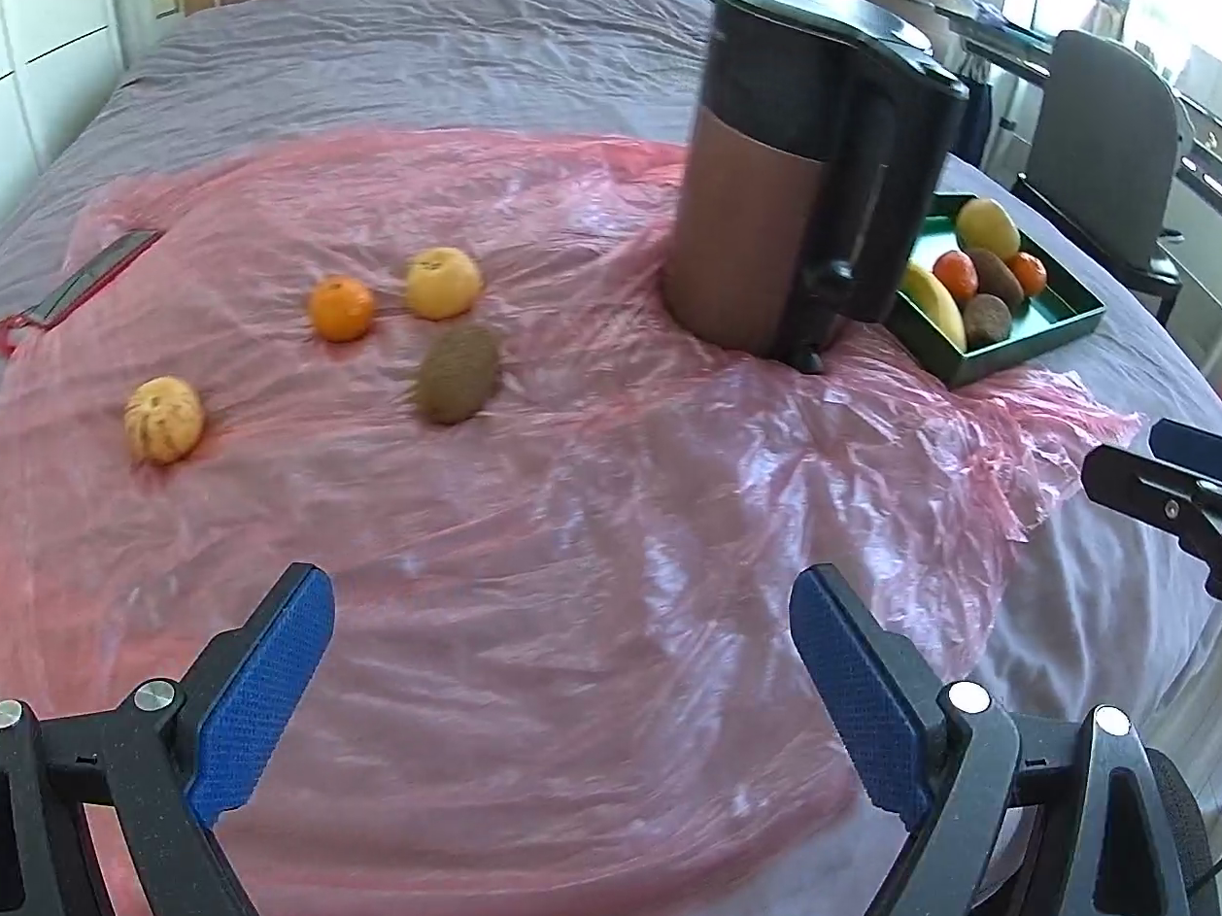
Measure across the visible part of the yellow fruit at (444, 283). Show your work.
Real size ≈ 5.1 cm
Endpoints: (406, 283), (482, 283)
Size in pixels = 482 - 406 = 76 px
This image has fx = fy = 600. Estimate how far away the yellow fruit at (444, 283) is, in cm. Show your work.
Depth = focal length × real size / size in pixels = 600 × 5.1 / 76 = 40.3 cm
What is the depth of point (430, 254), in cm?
39.5
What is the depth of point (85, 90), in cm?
108.2
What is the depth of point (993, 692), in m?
0.210
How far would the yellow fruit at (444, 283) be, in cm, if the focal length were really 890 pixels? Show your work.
Depth = focal length × real size / size in pixels = 890 × 5.1 / 76 = 59.7 cm
